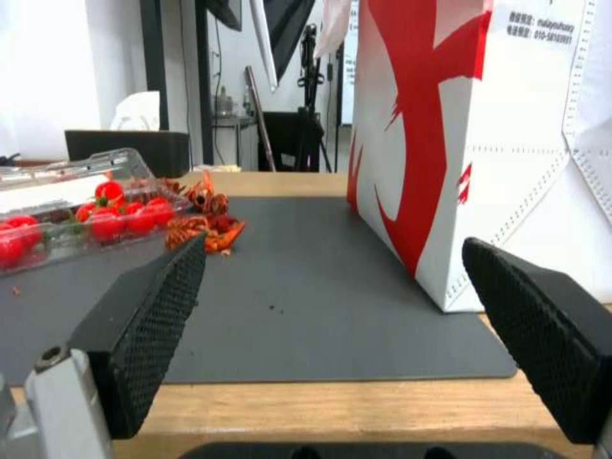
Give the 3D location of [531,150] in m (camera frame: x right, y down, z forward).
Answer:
(0.164, -0.044, 0.221)

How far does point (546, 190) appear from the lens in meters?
0.229

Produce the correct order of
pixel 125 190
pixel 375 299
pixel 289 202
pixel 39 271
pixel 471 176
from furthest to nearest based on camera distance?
pixel 289 202 > pixel 125 190 > pixel 39 271 > pixel 375 299 > pixel 471 176

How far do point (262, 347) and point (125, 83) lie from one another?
0.884 metres

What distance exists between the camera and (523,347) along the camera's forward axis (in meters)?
0.090

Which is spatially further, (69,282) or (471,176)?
(69,282)

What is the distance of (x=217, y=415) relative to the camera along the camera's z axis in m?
0.162

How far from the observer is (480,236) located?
228 millimetres

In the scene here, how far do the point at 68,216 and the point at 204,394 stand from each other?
0.321m

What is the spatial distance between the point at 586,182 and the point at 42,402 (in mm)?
320

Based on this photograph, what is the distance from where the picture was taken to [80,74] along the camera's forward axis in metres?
0.706

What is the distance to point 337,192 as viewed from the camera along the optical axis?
59.3 cm

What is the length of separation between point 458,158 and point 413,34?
100mm

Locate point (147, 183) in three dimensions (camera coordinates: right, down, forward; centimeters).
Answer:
(-24.4, -5.4, 47.3)

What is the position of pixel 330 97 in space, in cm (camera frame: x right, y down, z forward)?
(20.2, -82.3, 254.9)

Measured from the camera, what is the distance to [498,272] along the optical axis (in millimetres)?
99

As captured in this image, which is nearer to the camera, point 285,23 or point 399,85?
point 399,85

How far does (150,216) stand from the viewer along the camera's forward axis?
0.372 metres

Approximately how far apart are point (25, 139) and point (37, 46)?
0.167 metres

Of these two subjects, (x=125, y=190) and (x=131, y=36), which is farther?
(x=131, y=36)

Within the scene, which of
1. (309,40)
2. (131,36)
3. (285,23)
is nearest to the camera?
(131,36)

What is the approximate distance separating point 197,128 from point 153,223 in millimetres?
1030

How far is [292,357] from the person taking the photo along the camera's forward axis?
0.199 meters
